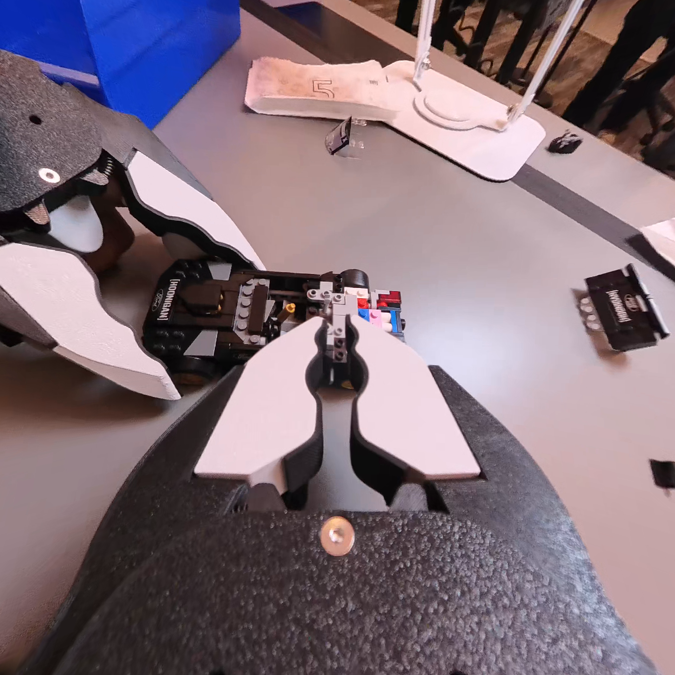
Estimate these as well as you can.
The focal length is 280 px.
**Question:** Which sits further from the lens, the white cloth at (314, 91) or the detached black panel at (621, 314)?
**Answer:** white cloth

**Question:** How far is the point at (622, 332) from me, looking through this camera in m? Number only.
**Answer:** 0.210

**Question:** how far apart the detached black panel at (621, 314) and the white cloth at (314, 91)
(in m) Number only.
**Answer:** 0.382

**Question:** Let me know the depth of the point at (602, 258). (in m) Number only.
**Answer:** 0.270

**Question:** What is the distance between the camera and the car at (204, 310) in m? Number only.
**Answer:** 0.157

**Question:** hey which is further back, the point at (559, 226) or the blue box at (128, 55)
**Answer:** point at (559, 226)

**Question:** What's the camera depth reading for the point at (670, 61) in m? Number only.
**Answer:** 1.511

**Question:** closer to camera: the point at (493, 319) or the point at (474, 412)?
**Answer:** point at (474, 412)

